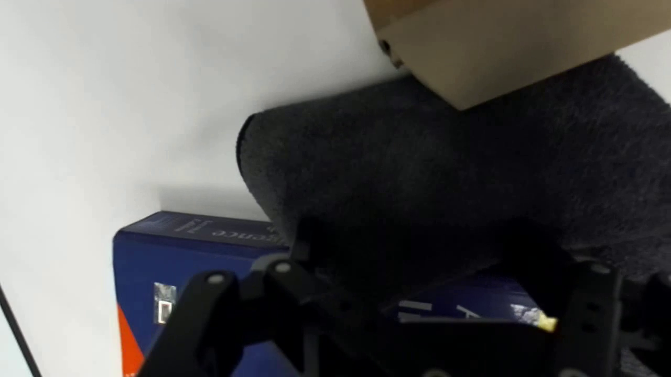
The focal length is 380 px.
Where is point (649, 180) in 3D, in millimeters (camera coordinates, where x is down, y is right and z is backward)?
(-3, 119, -147)

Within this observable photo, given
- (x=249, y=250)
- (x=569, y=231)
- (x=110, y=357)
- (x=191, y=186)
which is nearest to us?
(x=569, y=231)

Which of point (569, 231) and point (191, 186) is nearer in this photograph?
point (569, 231)

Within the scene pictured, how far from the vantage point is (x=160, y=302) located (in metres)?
0.204

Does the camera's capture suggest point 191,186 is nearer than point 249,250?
No

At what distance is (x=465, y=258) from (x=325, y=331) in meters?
0.083

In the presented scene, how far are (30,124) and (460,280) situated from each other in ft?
0.927

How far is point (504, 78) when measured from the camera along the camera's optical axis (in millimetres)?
149

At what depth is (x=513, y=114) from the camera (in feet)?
0.509

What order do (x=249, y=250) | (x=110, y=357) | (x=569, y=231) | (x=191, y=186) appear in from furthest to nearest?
(x=110, y=357) > (x=191, y=186) > (x=249, y=250) > (x=569, y=231)

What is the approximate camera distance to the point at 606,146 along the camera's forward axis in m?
0.149

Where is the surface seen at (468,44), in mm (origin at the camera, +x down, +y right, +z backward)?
(-55, 49, -145)

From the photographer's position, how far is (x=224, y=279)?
0.108 meters

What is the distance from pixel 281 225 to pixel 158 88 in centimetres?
12.6

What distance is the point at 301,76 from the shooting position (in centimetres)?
20.8

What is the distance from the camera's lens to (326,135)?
0.548 feet

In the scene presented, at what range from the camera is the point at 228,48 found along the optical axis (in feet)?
0.705

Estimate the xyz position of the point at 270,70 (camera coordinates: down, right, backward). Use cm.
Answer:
(-6.6, -3.7, -21.1)

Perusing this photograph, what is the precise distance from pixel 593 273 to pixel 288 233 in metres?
0.112

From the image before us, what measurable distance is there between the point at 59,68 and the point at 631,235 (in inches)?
12.47

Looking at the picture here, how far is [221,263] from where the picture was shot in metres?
0.191

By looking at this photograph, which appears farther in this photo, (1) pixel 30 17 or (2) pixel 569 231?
(1) pixel 30 17

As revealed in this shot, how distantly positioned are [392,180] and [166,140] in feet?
0.494
